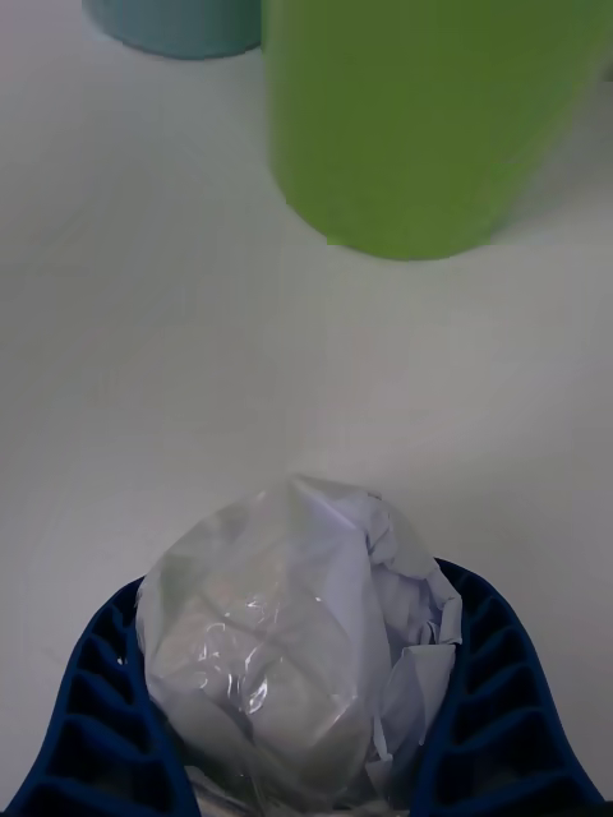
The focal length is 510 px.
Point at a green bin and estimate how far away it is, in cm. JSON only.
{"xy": [422, 123], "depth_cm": 18.6}
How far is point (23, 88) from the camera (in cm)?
29.2
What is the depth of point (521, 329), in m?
0.258
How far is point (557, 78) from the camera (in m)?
0.173
